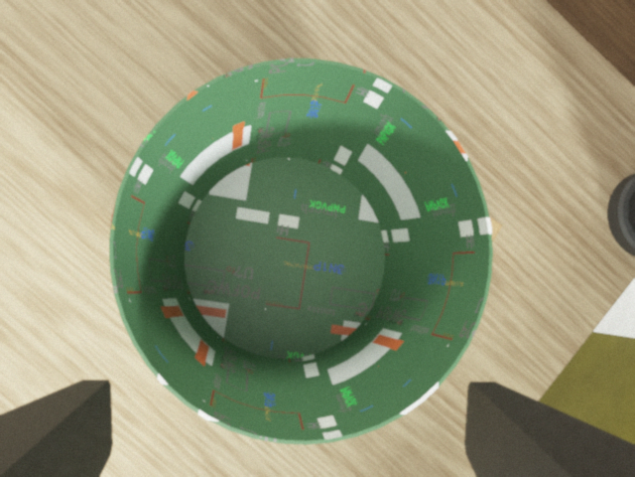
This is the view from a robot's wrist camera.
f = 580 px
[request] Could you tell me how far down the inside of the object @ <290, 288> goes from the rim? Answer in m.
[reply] ~0.171 metres.
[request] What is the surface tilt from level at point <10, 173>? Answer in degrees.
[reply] ~0°.
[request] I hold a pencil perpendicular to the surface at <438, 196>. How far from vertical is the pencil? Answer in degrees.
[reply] ~82°.
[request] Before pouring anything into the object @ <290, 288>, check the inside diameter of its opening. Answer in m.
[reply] ~0.238 metres.
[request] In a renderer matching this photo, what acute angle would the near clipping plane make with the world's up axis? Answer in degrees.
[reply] ~81°.
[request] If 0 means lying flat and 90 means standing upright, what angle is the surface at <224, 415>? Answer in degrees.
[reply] ~86°.
